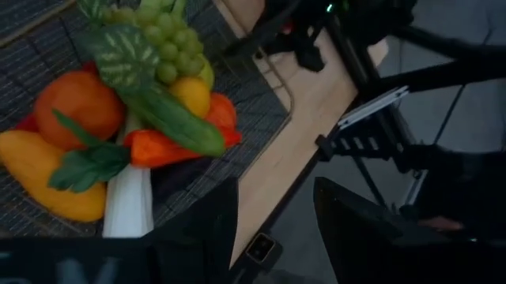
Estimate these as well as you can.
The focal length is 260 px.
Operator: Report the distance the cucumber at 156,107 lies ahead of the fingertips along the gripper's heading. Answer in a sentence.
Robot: The forward offset of the cucumber at 156,107 from the gripper's fingertips along the approach axis is 13.1 centimeters.
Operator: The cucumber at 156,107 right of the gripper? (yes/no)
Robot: No.
